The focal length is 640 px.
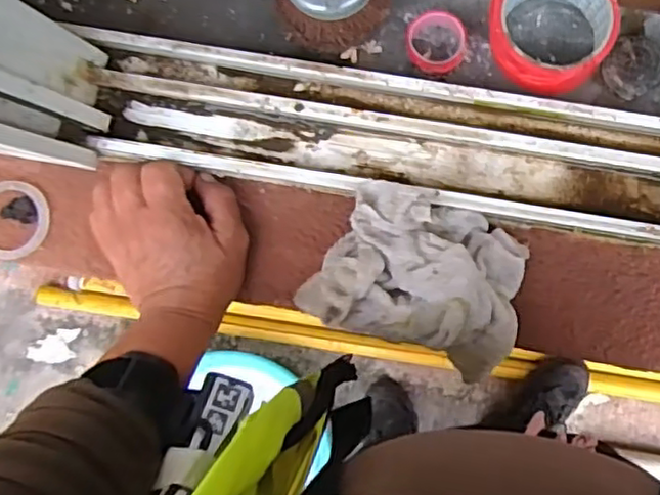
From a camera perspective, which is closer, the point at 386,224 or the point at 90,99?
the point at 386,224

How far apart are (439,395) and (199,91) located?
865 millimetres

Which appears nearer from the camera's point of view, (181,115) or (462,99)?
(462,99)

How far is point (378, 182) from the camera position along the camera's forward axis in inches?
17.24

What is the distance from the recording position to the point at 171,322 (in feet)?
1.505

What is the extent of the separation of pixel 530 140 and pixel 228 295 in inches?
9.29

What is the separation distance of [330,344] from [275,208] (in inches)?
30.01

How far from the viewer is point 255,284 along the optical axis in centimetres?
49.5

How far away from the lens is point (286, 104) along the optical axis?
463 millimetres

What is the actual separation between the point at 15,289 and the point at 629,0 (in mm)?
1151

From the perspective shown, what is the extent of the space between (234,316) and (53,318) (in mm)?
339

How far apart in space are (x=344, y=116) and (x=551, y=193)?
159mm

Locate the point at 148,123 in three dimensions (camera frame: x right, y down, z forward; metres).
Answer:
(-0.129, -0.094, 0.497)

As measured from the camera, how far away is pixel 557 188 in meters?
0.445

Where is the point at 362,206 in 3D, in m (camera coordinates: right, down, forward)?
(0.024, -0.029, 0.441)

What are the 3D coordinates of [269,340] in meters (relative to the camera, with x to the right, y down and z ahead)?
(-0.097, 0.158, 1.256)

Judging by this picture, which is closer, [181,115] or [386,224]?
[386,224]

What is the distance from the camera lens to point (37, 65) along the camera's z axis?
436 millimetres

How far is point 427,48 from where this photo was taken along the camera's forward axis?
1.561 feet

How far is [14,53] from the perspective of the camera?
0.416 m

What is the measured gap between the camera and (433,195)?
0.438 meters
